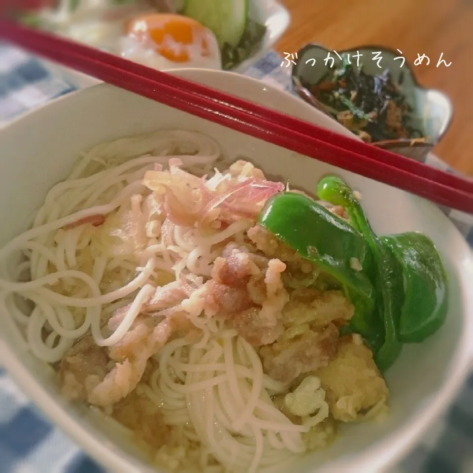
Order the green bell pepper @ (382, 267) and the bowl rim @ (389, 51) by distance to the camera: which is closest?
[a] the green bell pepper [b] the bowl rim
a
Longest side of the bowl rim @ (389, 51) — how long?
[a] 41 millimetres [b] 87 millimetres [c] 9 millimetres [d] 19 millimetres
b
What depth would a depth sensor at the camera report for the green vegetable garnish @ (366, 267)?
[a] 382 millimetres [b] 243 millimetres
b
